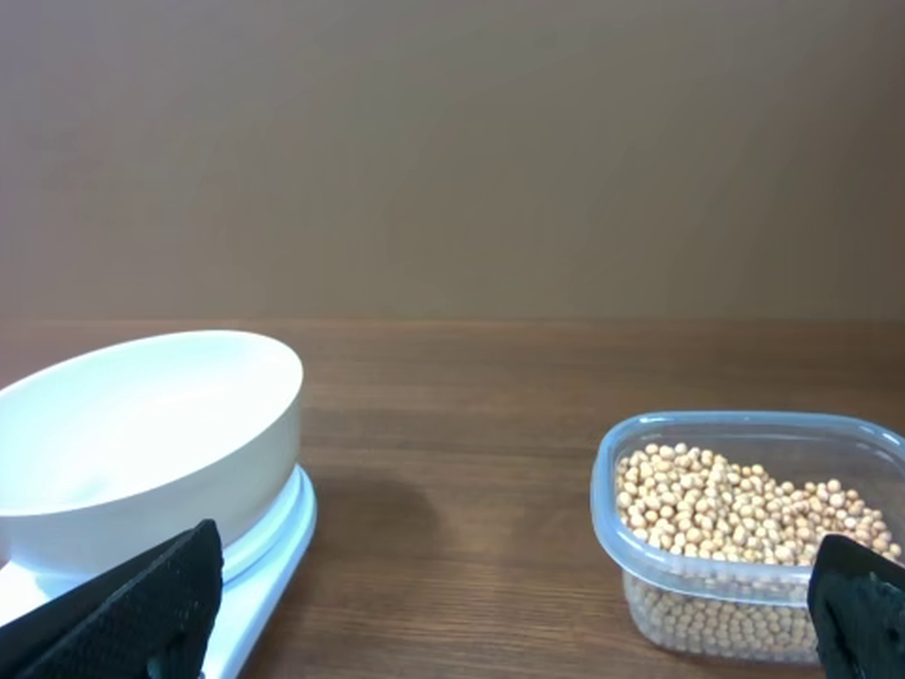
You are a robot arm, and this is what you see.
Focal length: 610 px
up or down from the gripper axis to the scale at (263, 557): Down
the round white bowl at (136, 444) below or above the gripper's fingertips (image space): Above
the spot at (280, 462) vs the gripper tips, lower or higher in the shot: Higher
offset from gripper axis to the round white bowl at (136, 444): 233 mm to the left, 140 mm down
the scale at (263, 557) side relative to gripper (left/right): Left
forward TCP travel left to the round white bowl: 235 mm
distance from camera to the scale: 313 mm
